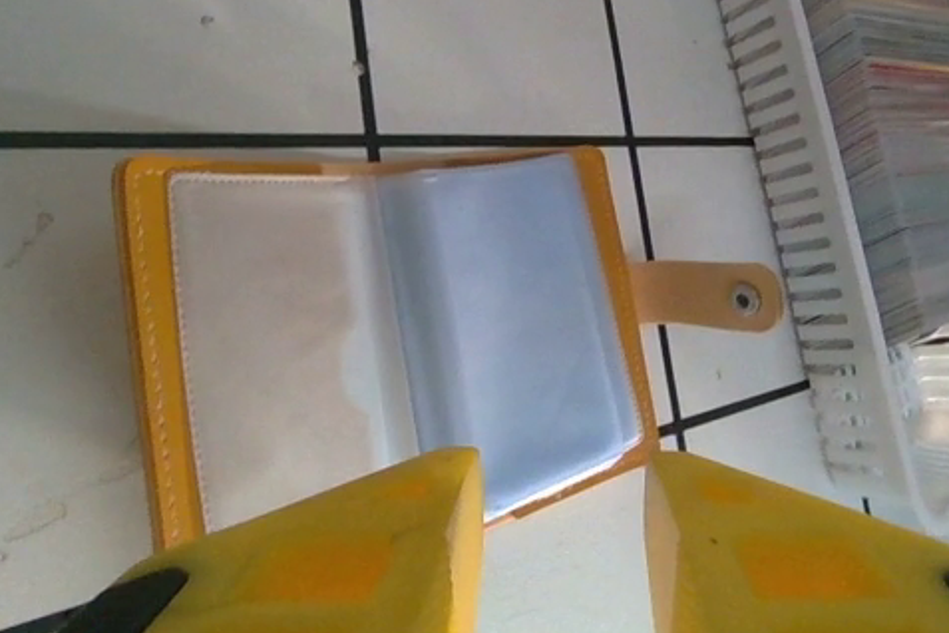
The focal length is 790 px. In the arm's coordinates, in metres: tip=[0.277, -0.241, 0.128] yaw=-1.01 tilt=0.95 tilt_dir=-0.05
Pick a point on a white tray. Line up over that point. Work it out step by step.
White tray: at (774, 118)
Where the gripper would land: (248, 454)
Offset right in the image ≈ 0.183 m
Offset up in the image ≈ 0.121 m
Image right, in the arm's axes = (cos(yaw), sin(yaw)) = (cos(-1.01), sin(-1.01)) = (0.532, -0.847)
Image up, in the arm's axes = (-sin(yaw), cos(yaw)) = (0.847, 0.532)
Move = offset right × image right + offset up × image up = 0.183 × (0.532, -0.847) + 0.121 × (0.847, 0.532) = (0.200, -0.091) m
New position = tip + move = (0.277, -0.241) + (0.200, -0.091) = (0.477, -0.332) m
Length of the move = √(0.200² + (-0.091)²) = 0.220 m
Lined up to begin with (within 0.02 m)? 0.220 ≥ 0.02, so no
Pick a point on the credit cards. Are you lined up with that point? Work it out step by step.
Credit cards: at (904, 78)
Where the gripper would land: (248, 454)
Offset right in the image ≈ 0.208 m
Offset up in the image ≈ 0.130 m
Image right, in the arm's axes = (cos(yaw), sin(yaw)) = (cos(-1.01), sin(-1.01)) = (0.532, -0.847)
Image up, in the arm's axes = (-sin(yaw), cos(yaw)) = (0.847, 0.532)
Move = offset right × image right + offset up × image up = 0.208 × (0.532, -0.847) + 0.130 × (0.847, 0.532) = (0.221, -0.107) m
New position = tip + move = (0.277, -0.241) + (0.221, -0.107) = (0.498, -0.348) m
Length of the move = √(0.221² + (-0.107)²) = 0.246 m
Lined up (within 0.02 m)? 0.246 ≥ 0.02, so no
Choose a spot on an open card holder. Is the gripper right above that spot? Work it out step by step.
Open card holder: at (384, 317)
Where the gripper would land: (248, 454)
Offset right in the image ≈ 0.033 m
Offset up in the image ≈ 0.034 m
Image right, in the arm's axes = (cos(yaw), sin(yaw)) = (cos(-1.01), sin(-1.01)) = (0.532, -0.847)
Image up, in the arm's axes = (-sin(yaw), cos(yaw)) = (0.847, 0.532)
Move = offset right × image right + offset up × image up = 0.033 × (0.532, -0.847) + 0.034 × (0.847, 0.532) = (0.046, -0.010) m
New position = tip + move = (0.277, -0.241) + (0.046, -0.010) = (0.323, -0.251) m
Length of the move = √(0.046² + (-0.010)²) = 0.047 m
Lined up (within 0.02 m)? 0.047 ≥ 0.02, so no
